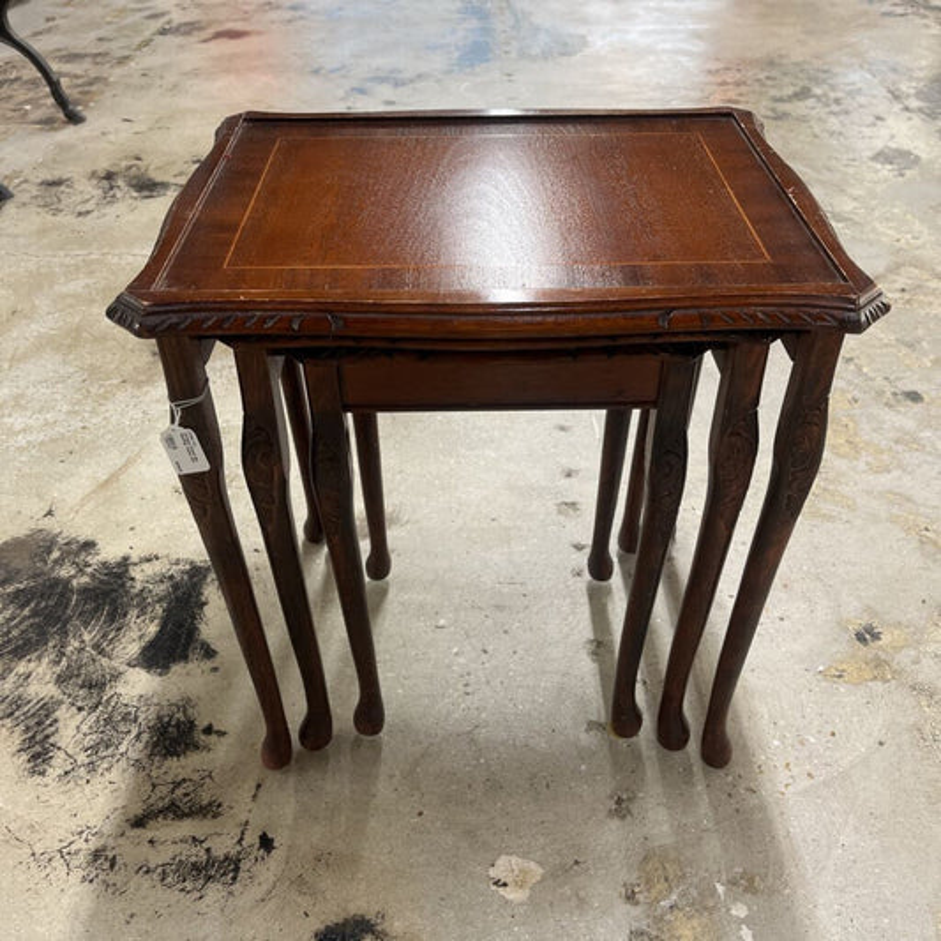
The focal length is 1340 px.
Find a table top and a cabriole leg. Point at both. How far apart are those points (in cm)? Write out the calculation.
Table top: pixel (496, 230), depth ≈ 103.9 cm
Cabriole leg: pixel (225, 535), depth ≈ 111.0 cm
Gap in the image plane ≈ 32.9 cm
Depth gap = 111.0 - 103.9 = 7.1 cm
Distance = √(gap in the image plane² + depth gap²) = √(32.9² + 7.1²) = 33.7 cm
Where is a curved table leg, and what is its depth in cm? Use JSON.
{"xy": [774, 521], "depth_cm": 109.6}
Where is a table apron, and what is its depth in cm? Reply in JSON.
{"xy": [500, 380], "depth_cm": 105.5}
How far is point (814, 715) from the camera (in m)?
1.334
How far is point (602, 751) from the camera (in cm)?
130.4
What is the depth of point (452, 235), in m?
1.032
